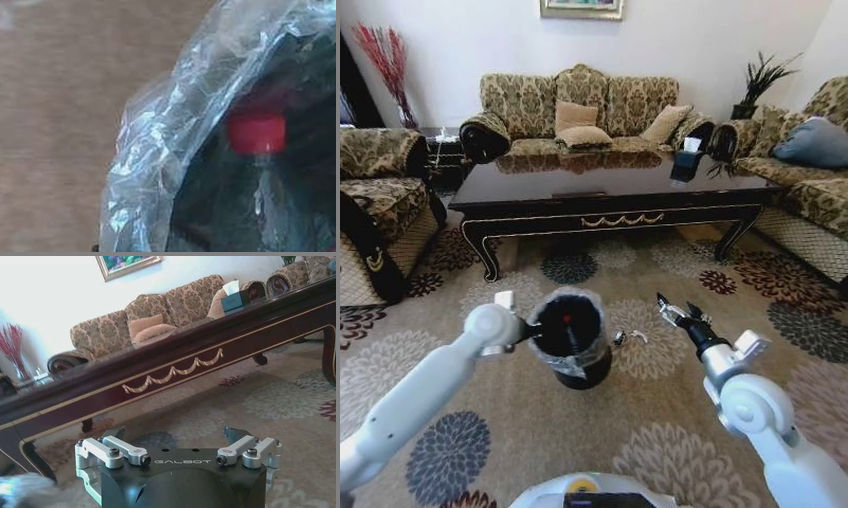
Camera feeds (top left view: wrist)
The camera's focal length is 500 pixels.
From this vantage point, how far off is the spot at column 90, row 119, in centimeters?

57.8 cm.

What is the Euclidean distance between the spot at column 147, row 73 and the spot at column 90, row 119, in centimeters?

10.4 cm.

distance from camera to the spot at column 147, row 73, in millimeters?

634 mm.

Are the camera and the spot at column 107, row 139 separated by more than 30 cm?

Yes.

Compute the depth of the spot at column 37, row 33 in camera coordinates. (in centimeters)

60.3 cm.

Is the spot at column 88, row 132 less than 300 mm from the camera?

No.

